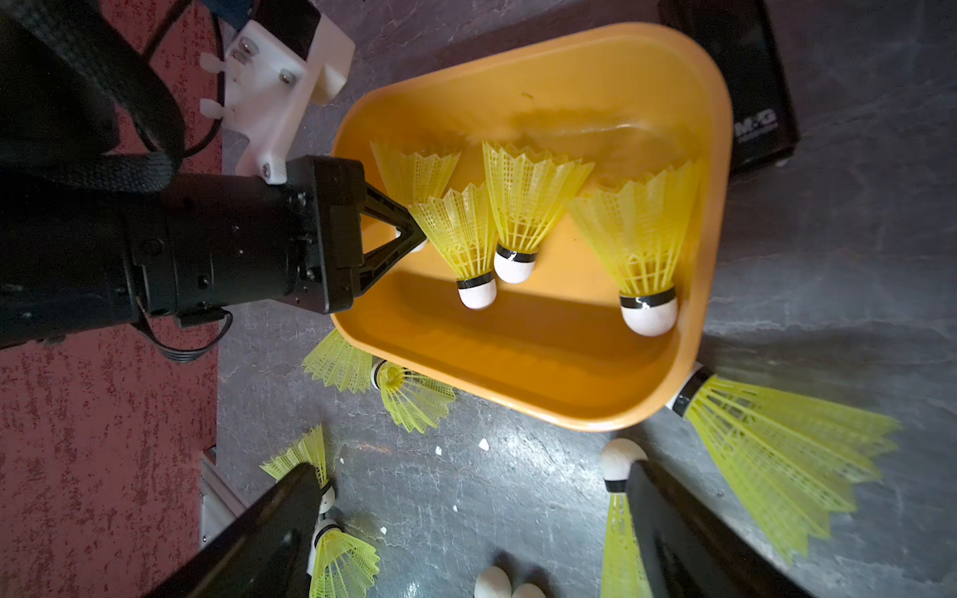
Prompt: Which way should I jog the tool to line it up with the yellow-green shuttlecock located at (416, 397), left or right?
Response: left

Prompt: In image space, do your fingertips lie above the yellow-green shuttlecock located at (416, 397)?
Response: no

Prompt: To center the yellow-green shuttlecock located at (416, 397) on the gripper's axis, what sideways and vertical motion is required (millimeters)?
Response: 47 left; 107 down

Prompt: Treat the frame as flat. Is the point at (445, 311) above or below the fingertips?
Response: above

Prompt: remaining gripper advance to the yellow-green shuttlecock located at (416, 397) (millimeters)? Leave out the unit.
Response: 149

